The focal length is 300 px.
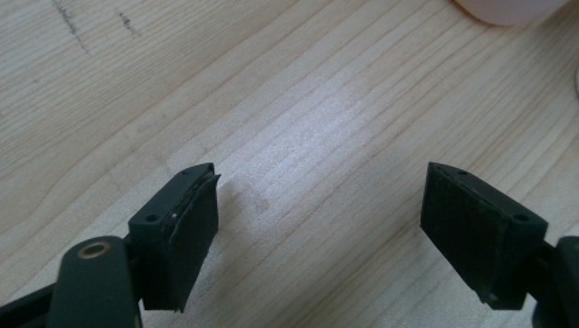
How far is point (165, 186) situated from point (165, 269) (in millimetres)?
23

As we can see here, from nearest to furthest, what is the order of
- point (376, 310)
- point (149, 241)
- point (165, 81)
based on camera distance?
1. point (149, 241)
2. point (376, 310)
3. point (165, 81)

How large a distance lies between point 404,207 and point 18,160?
0.15m

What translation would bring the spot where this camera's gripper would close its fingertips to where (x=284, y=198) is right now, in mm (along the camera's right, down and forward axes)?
(-12, 6, 1)

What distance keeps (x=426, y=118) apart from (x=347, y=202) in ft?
0.16

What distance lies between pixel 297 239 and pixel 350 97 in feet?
0.20

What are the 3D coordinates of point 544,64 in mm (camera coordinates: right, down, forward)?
(110, -43, 127)

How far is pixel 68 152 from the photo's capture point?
119 millimetres

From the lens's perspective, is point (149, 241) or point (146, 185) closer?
point (149, 241)

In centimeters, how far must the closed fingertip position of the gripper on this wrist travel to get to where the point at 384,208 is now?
2.8

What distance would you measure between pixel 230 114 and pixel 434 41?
9.5cm

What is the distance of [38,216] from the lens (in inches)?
4.46

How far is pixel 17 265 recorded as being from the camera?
4.30 inches

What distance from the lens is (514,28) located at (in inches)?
5.19

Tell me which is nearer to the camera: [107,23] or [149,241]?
[149,241]

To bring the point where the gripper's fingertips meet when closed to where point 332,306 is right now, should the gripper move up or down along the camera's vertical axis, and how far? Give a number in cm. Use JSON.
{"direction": "down", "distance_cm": 4.4}

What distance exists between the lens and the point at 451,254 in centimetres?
8.1

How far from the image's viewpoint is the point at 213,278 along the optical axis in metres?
0.11

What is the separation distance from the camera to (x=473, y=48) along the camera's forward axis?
0.424 feet

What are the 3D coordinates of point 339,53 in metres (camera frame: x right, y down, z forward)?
(0.022, -0.048, 0.129)

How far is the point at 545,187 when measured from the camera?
115mm

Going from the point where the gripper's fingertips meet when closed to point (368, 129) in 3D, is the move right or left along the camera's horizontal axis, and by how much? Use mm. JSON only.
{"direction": "right", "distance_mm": 22}

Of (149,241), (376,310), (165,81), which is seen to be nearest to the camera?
(149,241)

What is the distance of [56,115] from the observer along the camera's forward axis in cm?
12.3

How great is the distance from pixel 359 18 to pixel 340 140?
5.8 centimetres

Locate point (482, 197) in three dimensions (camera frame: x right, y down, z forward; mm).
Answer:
(46, 8, 70)
